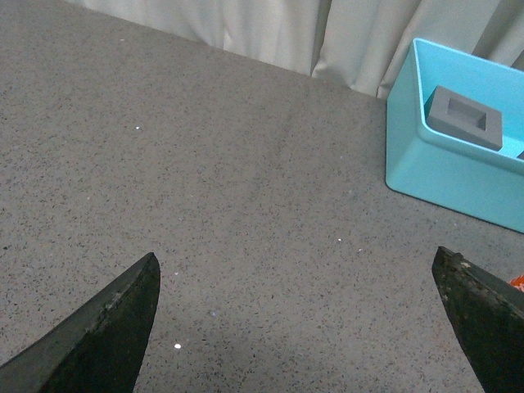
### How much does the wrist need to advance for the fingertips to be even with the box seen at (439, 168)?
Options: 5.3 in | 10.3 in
10.3 in

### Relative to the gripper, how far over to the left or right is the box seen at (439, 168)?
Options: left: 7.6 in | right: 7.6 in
right: 7.6 in

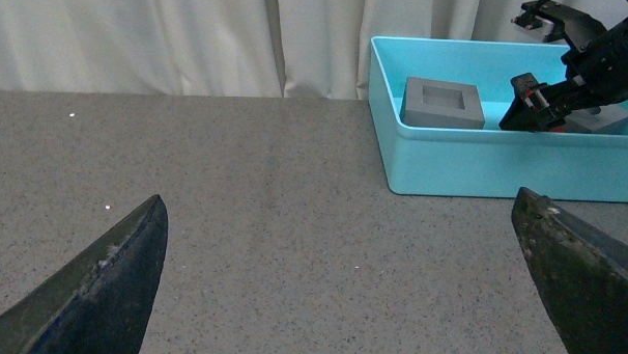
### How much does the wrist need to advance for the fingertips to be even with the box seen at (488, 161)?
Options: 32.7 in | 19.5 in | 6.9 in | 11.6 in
11.6 in

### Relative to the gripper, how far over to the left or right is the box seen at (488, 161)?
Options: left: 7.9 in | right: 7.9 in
right: 7.9 in

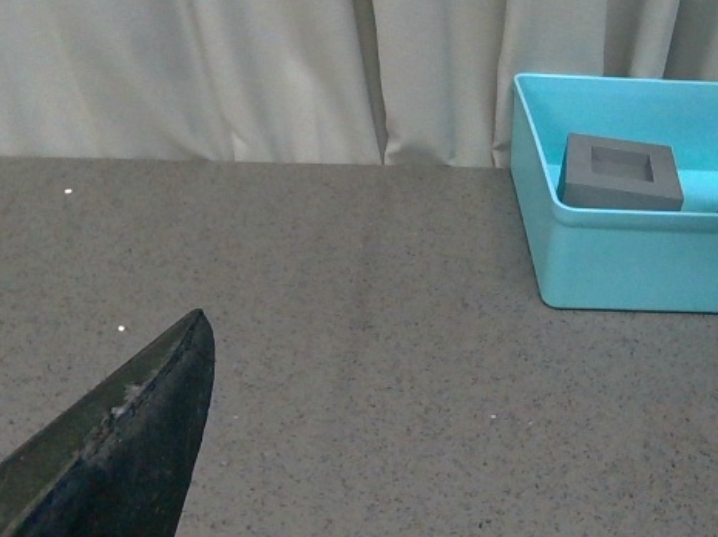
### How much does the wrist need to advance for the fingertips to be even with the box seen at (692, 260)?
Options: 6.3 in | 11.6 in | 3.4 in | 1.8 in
11.6 in

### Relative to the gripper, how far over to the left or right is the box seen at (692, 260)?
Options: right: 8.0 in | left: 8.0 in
right: 8.0 in

